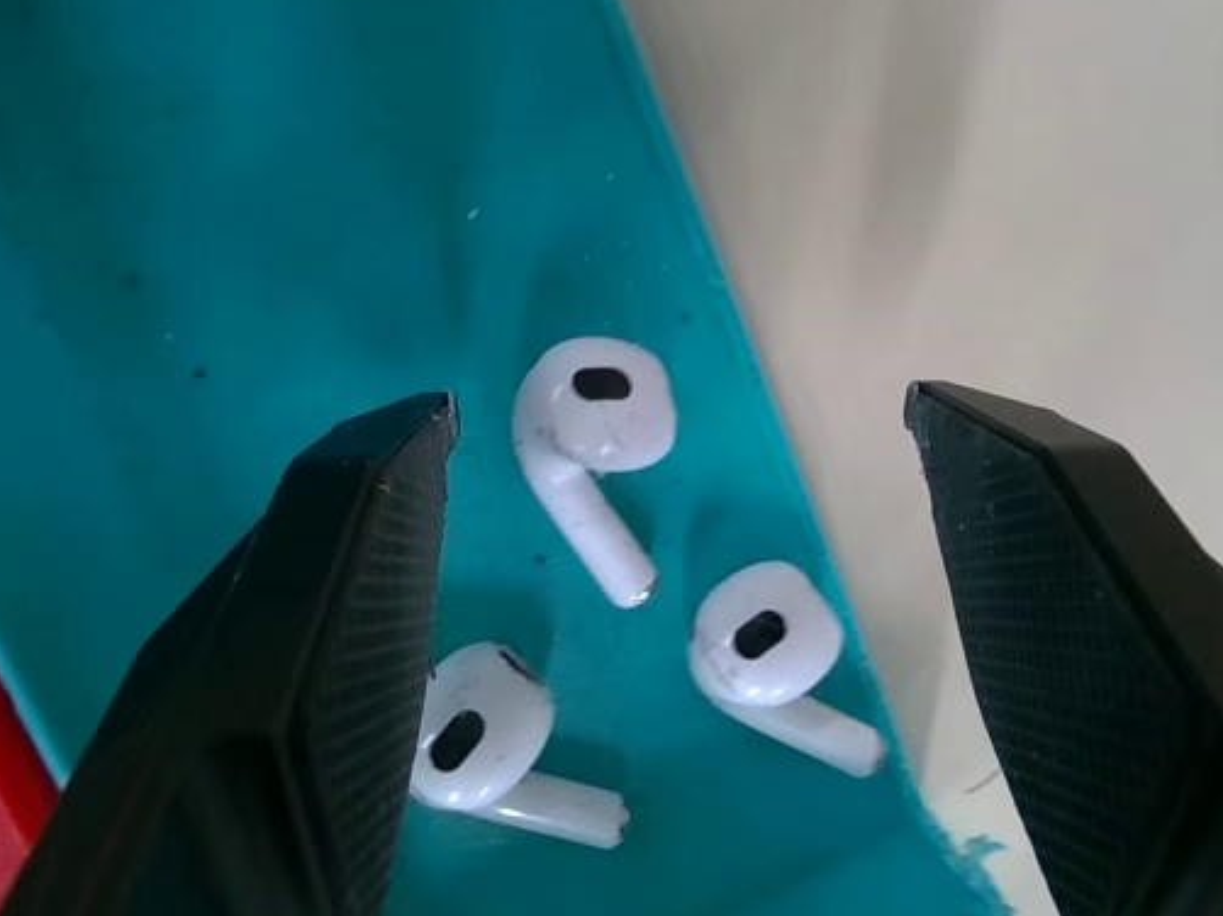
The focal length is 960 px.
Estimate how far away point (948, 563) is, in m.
0.104
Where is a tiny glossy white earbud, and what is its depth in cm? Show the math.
Pixel: (488, 715)
Edges: (509, 823), (544, 686)
Apparent size = sqrt((544 - 509)**2 + (823 - 686)**2) = 141 px
Real size ~ 1.8 cm
Depth = focal length * real size / apparent size = 960 * 1.8 / 141 = 12.3 cm
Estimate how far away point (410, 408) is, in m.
0.107
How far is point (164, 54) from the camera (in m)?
0.113
